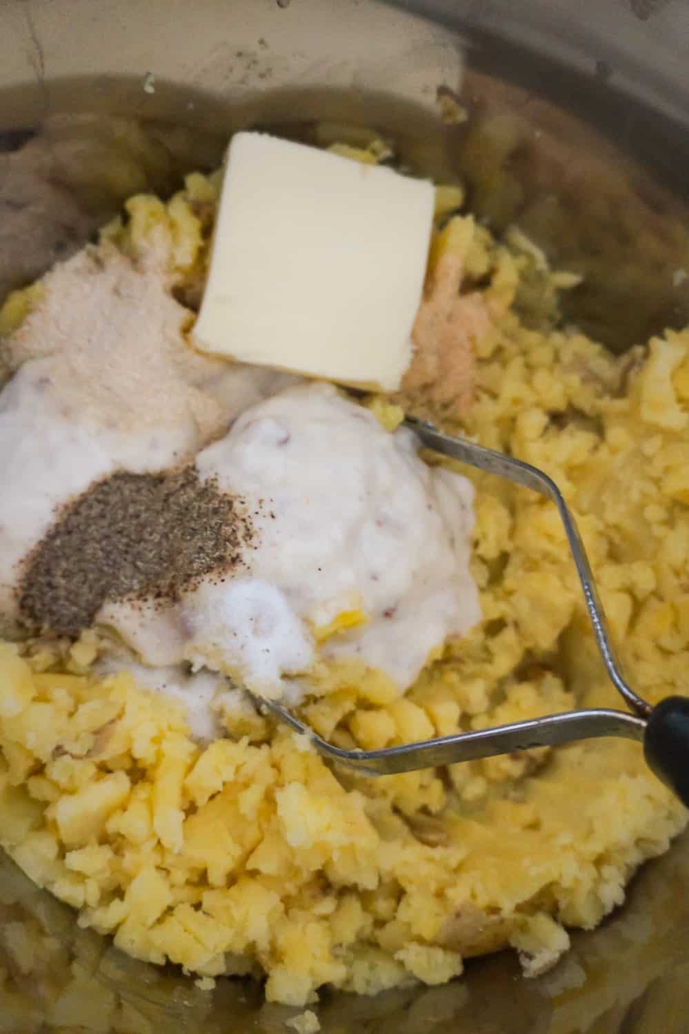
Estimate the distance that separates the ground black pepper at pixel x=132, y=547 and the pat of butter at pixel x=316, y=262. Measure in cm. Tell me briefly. roughly 9.4 cm
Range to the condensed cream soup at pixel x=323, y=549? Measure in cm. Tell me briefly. 32.6 cm or so.
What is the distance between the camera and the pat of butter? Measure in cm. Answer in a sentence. It's roughly 34.8 cm from the lens.
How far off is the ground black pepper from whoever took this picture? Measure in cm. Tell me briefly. Approximately 32.4 cm.
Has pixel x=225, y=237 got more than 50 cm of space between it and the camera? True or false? false
